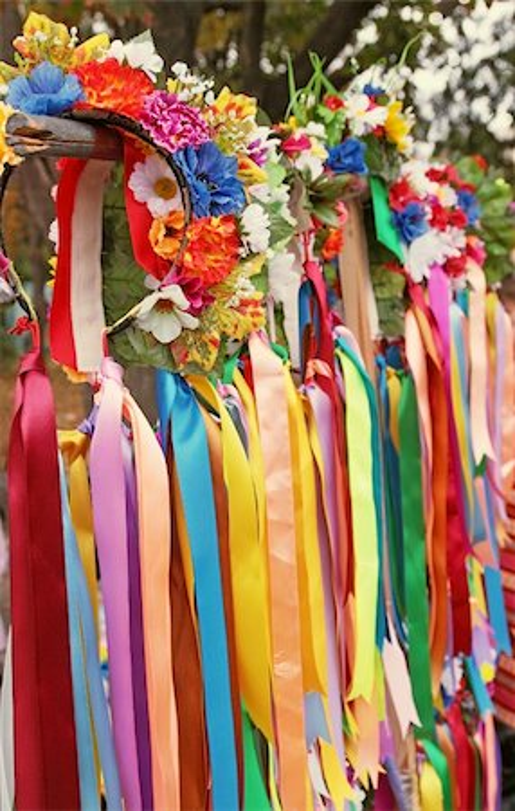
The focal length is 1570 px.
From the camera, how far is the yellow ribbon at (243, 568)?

1.48 m.

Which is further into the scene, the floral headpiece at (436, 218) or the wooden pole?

The floral headpiece.

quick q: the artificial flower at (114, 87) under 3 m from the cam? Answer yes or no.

Yes.

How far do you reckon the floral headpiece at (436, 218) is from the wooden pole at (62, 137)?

0.71 m.

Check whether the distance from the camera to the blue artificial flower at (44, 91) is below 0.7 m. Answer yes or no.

No.

